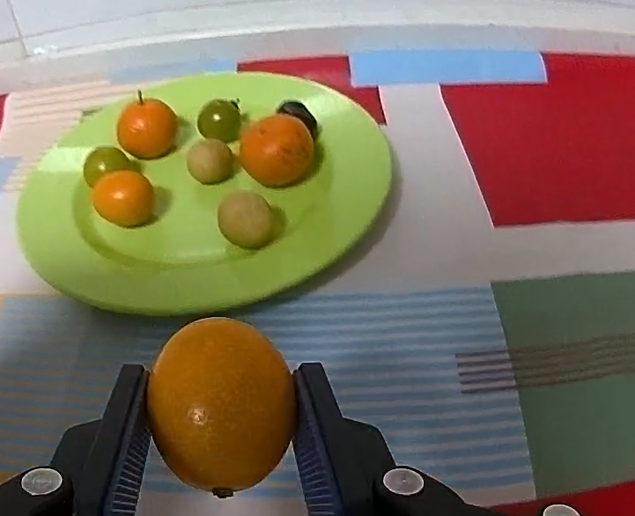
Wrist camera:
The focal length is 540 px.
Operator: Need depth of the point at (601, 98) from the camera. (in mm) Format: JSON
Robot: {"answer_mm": 361}
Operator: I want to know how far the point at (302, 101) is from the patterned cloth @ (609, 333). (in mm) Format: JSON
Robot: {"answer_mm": 234}
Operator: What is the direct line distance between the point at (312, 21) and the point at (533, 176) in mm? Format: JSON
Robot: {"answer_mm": 199}
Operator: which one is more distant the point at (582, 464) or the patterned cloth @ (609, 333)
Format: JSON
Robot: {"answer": "patterned cloth @ (609, 333)"}
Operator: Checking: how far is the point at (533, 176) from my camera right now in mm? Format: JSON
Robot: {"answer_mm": 309}
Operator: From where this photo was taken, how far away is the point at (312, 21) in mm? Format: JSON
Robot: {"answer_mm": 382}
